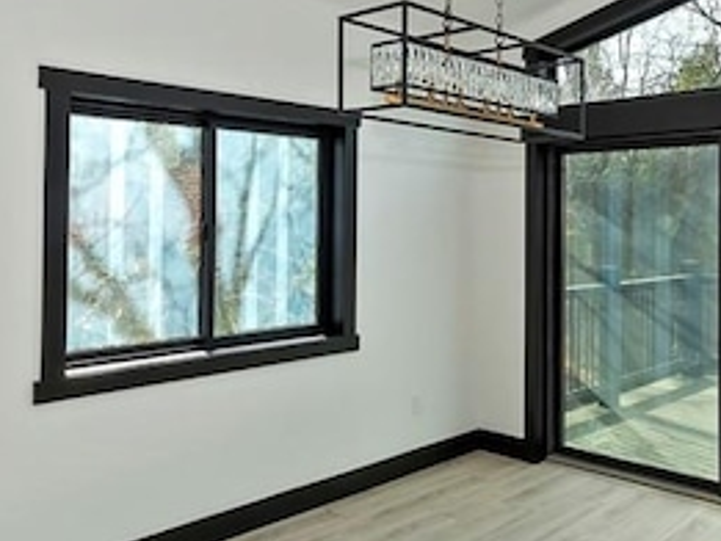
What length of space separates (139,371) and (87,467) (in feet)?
1.43

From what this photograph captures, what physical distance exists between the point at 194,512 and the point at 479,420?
6.98 ft

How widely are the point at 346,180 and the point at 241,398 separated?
1.31 meters

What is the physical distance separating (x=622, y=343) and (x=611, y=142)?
1.24m

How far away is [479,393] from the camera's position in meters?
5.33

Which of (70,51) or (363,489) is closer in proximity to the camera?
(70,51)

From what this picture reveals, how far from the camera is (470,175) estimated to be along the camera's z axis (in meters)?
5.23

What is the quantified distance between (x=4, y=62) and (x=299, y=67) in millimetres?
1458

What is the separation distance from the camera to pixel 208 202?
4.02 meters

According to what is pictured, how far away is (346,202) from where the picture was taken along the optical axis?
4.47 meters

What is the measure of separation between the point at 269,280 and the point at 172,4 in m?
1.50

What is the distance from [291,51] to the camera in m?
4.17

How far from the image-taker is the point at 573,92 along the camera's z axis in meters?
3.31

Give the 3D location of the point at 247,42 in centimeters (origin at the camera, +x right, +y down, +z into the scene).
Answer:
(-55, -116, 398)

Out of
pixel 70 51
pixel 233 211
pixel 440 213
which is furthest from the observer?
pixel 440 213

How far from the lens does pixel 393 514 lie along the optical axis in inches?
168

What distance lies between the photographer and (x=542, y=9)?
4.71 meters

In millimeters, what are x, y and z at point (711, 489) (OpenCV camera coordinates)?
(1976, 1225, 4224)

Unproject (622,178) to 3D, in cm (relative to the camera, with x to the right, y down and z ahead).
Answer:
(162, -57, 455)

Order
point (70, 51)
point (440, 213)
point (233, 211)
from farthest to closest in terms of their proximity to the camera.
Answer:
point (440, 213) → point (233, 211) → point (70, 51)

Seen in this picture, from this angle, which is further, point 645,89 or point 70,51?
point 645,89

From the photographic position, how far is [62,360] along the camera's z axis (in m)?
3.49

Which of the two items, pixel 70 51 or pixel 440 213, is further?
pixel 440 213
